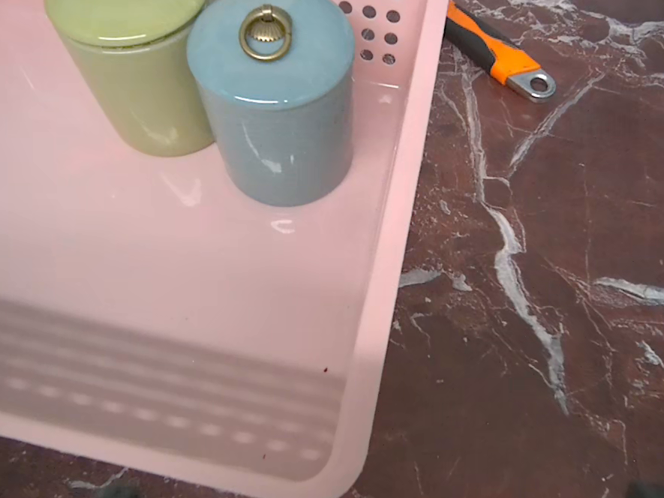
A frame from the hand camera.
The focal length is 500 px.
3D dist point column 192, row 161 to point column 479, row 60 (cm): 20.6
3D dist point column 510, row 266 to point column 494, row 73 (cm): 13.6
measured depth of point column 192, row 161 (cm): 31.7
